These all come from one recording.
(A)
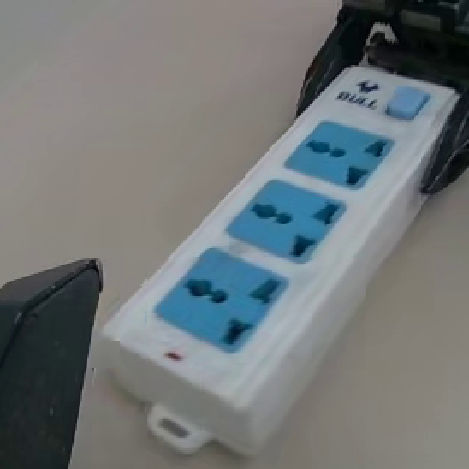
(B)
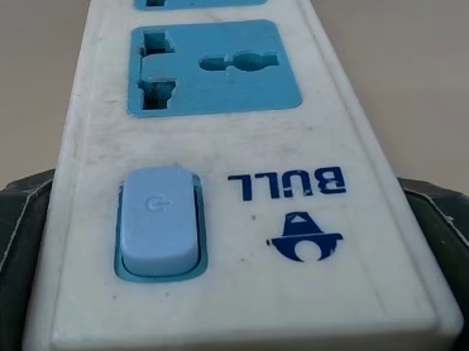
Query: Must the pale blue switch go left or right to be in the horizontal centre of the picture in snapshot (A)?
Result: left
